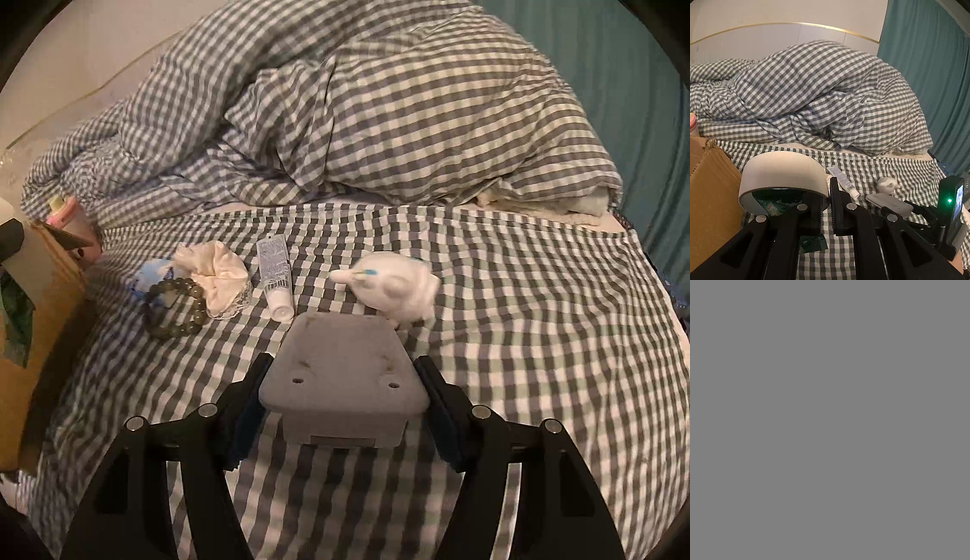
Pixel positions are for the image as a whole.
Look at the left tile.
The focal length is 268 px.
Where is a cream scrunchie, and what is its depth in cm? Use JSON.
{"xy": [218, 273], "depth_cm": 22.3}
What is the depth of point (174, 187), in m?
0.336
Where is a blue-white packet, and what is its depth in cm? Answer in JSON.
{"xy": [154, 273], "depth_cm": 24.0}
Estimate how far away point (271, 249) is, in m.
0.264
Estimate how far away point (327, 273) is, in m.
0.238
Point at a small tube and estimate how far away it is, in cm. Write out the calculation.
Pixel: (274, 276)
Edge pixels: (260, 281), (292, 277)
Span in the image = sqrt((292 - 260)**2 + (281 - 277)**2) = 32 px
Actual span ~ 2.9 cm
Distance from the camera = focal length * actual span / span in the image = 268 * 2.9 / 32 = 24.3 cm
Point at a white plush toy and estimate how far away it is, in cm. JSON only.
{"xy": [393, 289], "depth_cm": 16.4}
